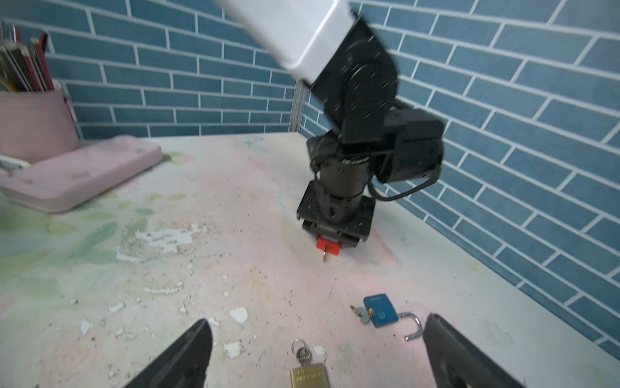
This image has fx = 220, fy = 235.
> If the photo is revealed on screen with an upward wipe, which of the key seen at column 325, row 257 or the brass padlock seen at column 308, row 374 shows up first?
The brass padlock
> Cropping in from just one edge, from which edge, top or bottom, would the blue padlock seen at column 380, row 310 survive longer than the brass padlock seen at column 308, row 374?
Bottom
